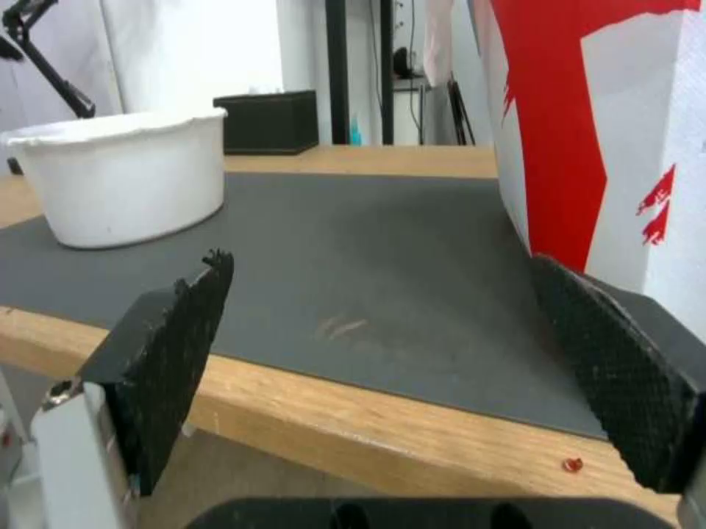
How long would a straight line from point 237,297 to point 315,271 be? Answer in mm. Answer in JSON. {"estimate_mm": 69}
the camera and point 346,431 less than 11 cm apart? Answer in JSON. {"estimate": false}
